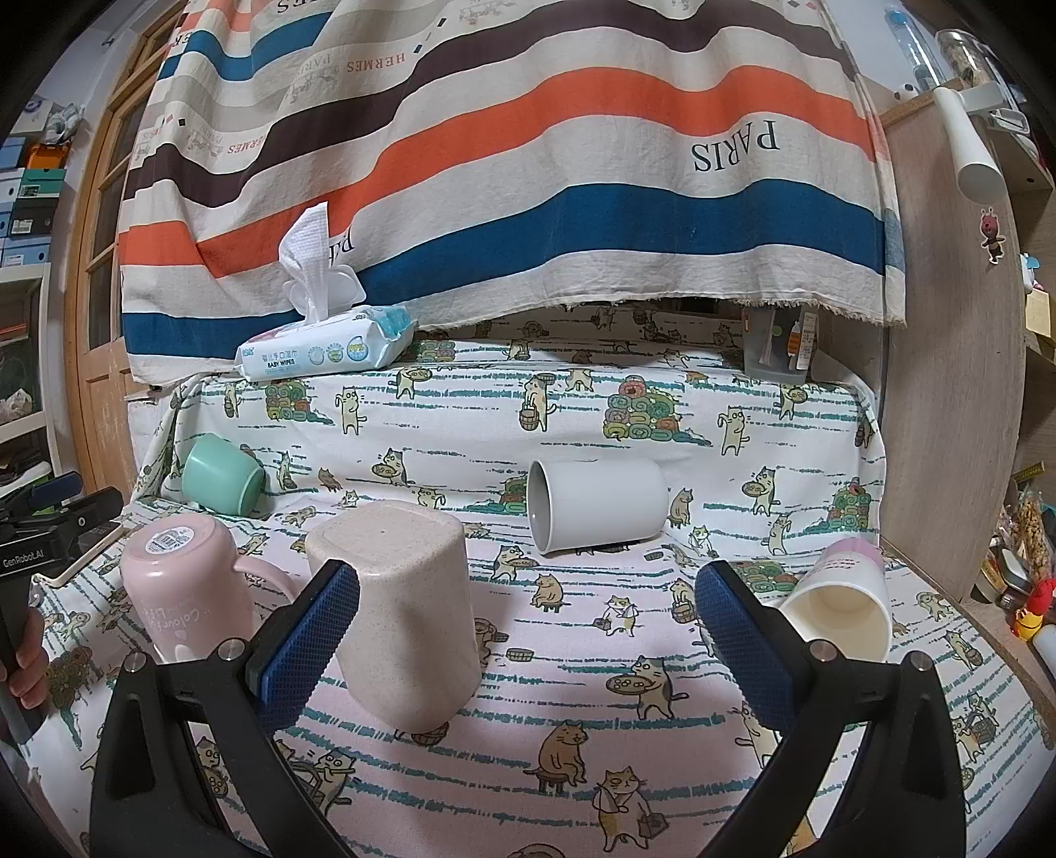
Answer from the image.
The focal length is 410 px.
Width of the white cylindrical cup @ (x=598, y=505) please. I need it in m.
0.07 meters.
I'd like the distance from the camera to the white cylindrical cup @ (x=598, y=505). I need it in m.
0.32 meters.
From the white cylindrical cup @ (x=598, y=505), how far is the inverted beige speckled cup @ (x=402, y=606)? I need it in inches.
8 inches.
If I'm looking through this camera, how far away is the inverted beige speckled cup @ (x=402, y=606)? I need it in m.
0.15 meters.
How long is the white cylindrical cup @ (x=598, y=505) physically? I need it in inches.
5 inches.
